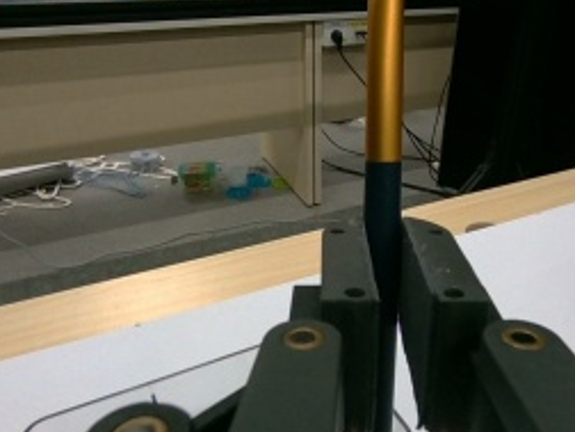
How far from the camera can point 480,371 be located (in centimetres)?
6.9

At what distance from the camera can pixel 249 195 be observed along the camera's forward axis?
1982 mm

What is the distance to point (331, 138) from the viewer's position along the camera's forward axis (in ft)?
8.02

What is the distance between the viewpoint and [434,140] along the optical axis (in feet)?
6.37

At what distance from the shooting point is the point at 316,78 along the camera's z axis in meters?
1.64

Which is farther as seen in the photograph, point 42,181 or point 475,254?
point 42,181

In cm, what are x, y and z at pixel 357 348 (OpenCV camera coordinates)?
(1.1, 2.1, 7.8)

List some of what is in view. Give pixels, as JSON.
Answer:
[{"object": "gold band", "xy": [384, 67]}]

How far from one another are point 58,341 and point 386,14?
0.39 m

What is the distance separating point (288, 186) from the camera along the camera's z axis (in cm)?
201.5

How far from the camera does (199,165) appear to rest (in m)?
2.09

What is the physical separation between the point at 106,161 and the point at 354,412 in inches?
93.96

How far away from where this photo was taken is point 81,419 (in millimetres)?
189

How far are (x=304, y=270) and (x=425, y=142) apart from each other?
1.66 metres

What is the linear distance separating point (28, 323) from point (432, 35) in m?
1.65

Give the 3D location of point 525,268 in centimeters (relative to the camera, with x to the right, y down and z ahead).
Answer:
(20.9, 4.6, 41.2)

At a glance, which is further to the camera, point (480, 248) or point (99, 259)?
point (99, 259)

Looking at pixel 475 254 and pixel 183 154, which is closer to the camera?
pixel 475 254
